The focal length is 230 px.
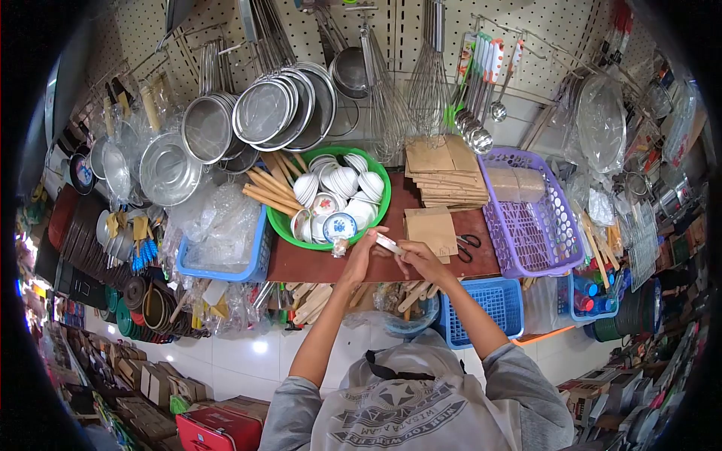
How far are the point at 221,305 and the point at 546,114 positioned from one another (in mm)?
1501

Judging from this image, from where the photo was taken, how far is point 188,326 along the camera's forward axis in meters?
0.966

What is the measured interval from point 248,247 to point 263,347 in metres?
3.591

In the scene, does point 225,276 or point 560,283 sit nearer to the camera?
point 225,276

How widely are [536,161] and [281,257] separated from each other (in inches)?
38.31

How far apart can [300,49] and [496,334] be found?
752 millimetres

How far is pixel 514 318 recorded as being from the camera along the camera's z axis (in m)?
0.929

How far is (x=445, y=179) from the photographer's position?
0.614 m

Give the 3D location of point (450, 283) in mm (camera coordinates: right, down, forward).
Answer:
(155, 109, 424)

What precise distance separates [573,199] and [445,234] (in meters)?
0.672

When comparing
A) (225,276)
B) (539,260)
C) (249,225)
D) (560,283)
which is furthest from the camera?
(560,283)

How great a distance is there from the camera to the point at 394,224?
0.743 meters

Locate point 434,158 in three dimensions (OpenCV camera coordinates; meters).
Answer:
(0.186, -0.198, 0.630)

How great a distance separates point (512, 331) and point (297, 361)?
102.7cm

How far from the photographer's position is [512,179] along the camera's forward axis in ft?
2.210

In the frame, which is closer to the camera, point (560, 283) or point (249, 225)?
point (249, 225)

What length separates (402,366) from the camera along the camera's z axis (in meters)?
0.405

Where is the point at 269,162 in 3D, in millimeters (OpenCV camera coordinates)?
(-297, -192, 618)

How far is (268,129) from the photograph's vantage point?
365mm

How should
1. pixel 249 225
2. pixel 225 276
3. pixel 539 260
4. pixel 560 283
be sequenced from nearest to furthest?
pixel 225 276 → pixel 249 225 → pixel 539 260 → pixel 560 283

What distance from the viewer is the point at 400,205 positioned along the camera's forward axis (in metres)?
0.762

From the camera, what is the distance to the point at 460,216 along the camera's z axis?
74.4 centimetres
